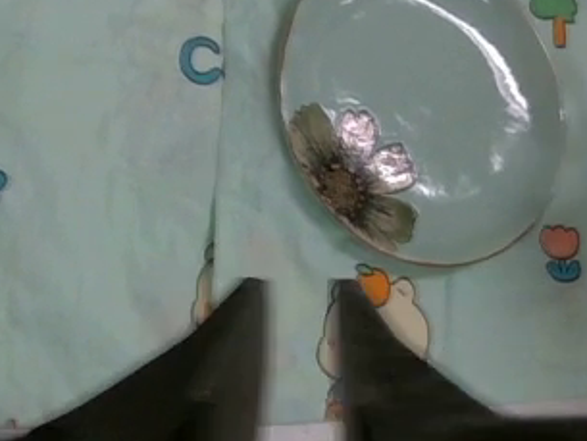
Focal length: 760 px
Q1. I want to know how far the plate located at (x=422, y=103) is from the camera. Reply in plain English.
A1. From where the picture was taken, the plate located at (x=422, y=103) is about 0.463 m away.

Q2. Compute the norm of the vector from point (x=518, y=260) to the plate located at (x=422, y=103). Reply in plain English.
A2. The actual distance between point (x=518, y=260) and the plate located at (x=422, y=103) is close to 0.120 m.

Q3. Checking: how far is point (x=345, y=114) from point (x=557, y=382)? Reply in plain English.
A3. The Euclidean distance from point (x=345, y=114) to point (x=557, y=382) measures 0.219 m.

Q4. How much farther from the camera is point (x=557, y=382) than point (x=174, y=33)? Reply in plain English.
A4. The range offset of point (x=557, y=382) beyond point (x=174, y=33) is 0.066 m.

